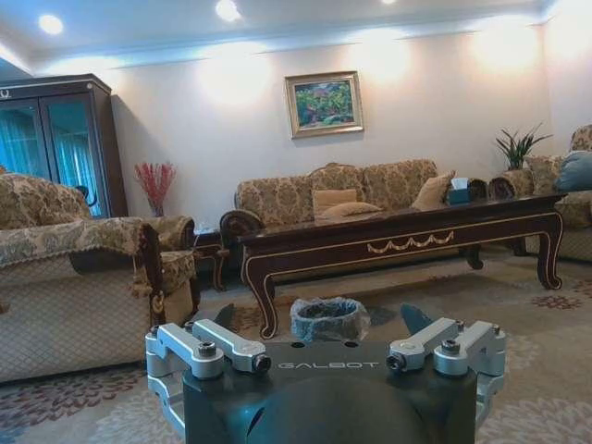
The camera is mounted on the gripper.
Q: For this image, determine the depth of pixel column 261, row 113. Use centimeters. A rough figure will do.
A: ~386 centimeters
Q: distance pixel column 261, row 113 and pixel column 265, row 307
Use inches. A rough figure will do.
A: ~104 inches
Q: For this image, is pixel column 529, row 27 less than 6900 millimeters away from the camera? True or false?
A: true
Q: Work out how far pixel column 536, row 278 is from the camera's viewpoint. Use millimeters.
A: ~2166 millimeters
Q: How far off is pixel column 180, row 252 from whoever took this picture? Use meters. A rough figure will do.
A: ~2.10 meters
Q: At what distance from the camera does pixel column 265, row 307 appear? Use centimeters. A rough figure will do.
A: ~177 centimeters
